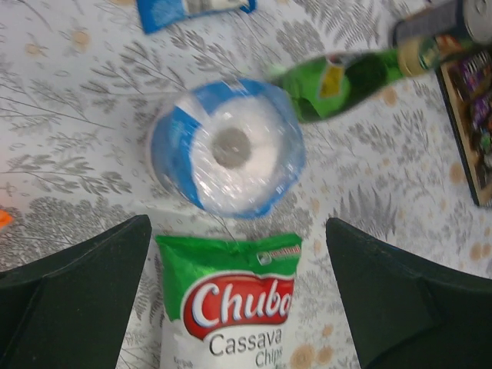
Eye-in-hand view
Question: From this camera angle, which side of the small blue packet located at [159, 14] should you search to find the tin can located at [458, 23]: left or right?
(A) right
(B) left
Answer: A

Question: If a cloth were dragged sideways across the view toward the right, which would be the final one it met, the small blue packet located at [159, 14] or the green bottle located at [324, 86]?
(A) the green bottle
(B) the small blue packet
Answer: A

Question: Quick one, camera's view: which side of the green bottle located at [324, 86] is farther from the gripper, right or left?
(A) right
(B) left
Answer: A

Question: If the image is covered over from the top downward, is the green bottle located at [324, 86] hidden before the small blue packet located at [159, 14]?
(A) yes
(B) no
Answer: B

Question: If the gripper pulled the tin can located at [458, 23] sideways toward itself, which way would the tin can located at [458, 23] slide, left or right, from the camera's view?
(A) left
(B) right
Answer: A

